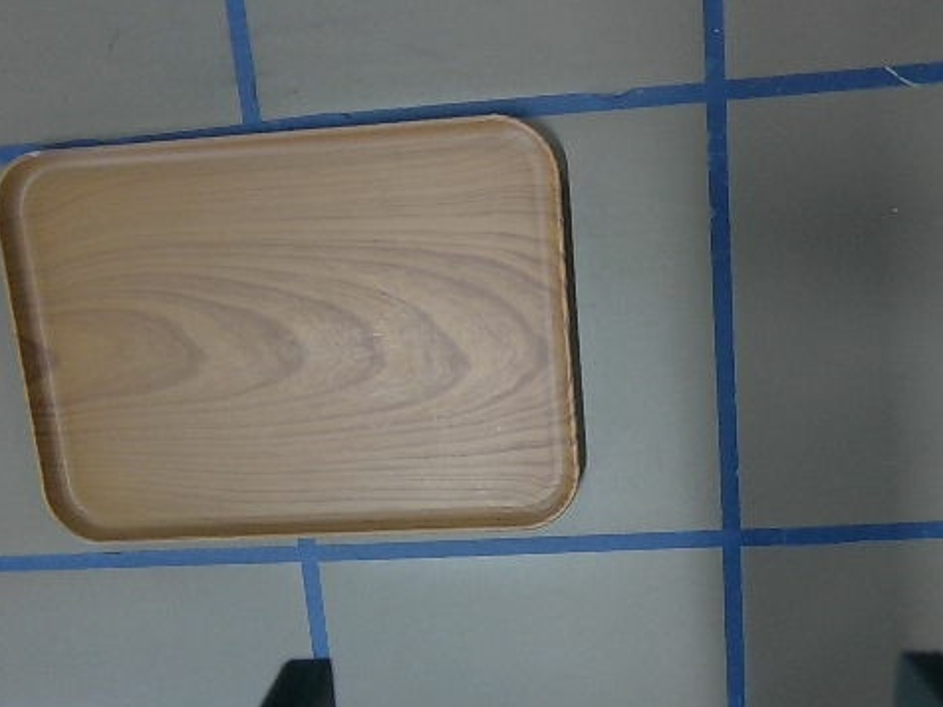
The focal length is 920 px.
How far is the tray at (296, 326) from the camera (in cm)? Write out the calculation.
Physical size ≈ 31.8 cm
Edges: (20, 356), (573, 317)
Apparent size = √((573 - 20)² + (356 - 317)²) = 554 px
Distance from the camera = focal length × physical size / apparent size = 920 × 31.8 / 554 = 52.8 cm
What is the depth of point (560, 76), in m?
0.473
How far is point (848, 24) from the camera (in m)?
0.456
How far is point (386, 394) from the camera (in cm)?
51.4
